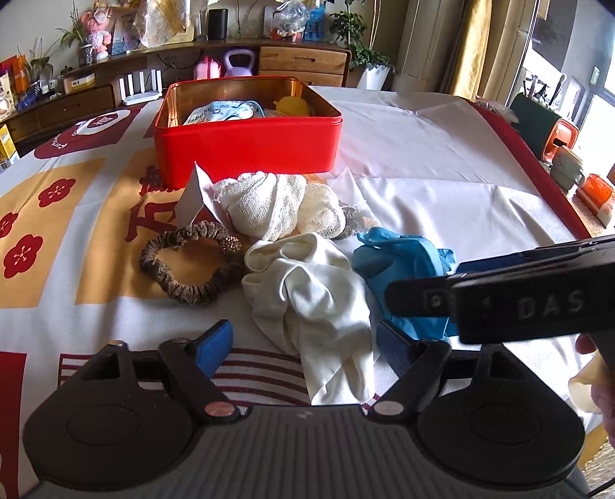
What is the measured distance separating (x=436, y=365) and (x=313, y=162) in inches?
9.61

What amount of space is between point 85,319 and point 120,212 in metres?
0.11

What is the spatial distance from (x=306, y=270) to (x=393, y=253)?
0.183 feet

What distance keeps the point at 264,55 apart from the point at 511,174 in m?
1.41

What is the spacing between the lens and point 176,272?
7.17 inches

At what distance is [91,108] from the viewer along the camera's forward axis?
45.61 inches

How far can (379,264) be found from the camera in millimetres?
168

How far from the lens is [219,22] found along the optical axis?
48.65 inches

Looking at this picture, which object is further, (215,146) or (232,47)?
(232,47)

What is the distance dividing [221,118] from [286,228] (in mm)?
165

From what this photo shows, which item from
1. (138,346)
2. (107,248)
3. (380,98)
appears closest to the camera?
(138,346)

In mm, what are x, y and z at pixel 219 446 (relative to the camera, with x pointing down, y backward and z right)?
(38, -47, -17)

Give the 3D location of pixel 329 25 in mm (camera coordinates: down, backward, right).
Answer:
(-1489, -1410, 168)

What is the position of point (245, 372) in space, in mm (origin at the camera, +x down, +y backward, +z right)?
(64, -146, -32)

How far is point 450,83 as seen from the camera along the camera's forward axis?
133.6 cm

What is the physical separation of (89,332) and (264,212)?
0.475ft

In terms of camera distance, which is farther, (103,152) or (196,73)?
(196,73)

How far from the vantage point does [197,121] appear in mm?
294

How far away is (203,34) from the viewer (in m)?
1.30

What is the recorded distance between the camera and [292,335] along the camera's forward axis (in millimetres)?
150

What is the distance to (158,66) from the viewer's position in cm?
132.8

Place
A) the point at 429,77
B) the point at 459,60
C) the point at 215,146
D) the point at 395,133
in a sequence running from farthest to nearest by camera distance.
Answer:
the point at 429,77, the point at 459,60, the point at 395,133, the point at 215,146

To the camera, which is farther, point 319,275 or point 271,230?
point 271,230
